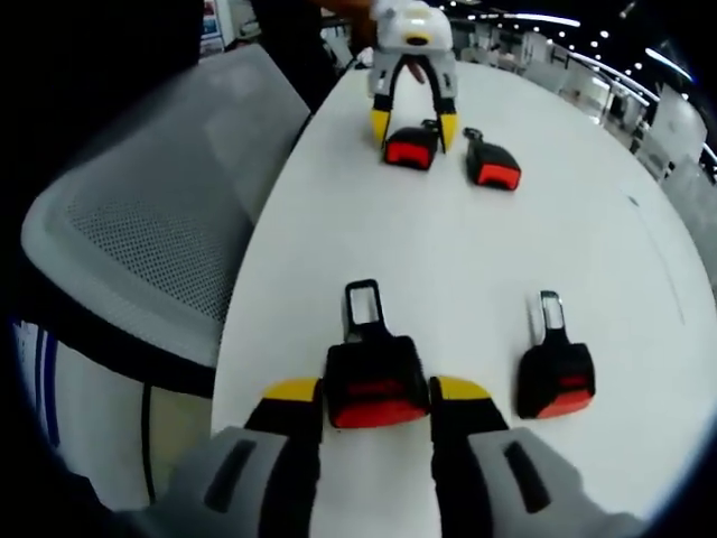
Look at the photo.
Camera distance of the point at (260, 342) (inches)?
5.7 inches

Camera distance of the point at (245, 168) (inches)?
9.0 inches

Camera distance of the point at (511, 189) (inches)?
8.0 inches

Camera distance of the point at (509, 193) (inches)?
8.1 inches

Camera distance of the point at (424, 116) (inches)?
12.6 inches

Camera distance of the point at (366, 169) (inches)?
9.2 inches

